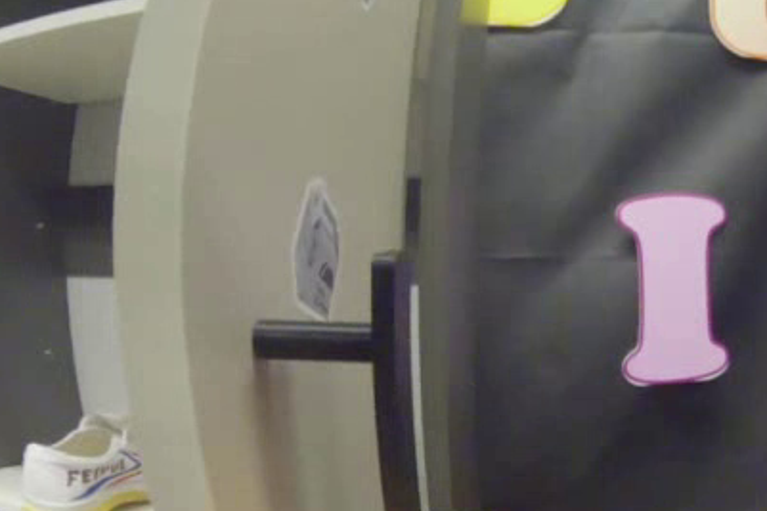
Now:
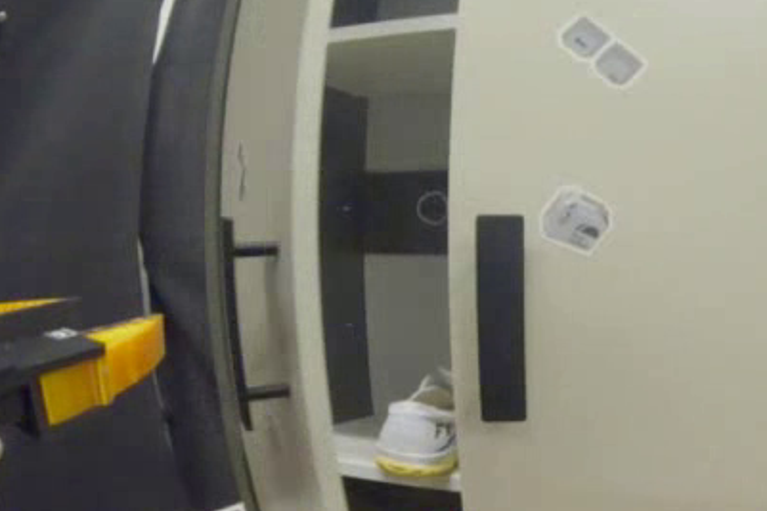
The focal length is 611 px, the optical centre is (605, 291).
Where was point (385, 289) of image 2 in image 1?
[89, 317]
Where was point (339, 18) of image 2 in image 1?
[48, 18]
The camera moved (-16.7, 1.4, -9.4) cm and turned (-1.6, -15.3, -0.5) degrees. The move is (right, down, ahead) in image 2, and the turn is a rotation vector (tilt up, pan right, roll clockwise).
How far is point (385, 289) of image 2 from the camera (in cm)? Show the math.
Same point in image 1: (89, 317)
Lens distortion: too large to triangulate
Estimated depth ≈ 77.7 cm
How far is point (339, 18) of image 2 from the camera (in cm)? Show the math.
Same point in image 1: (48, 18)
Lens distortion: too large to triangulate
Estimated depth ≈ 61.1 cm
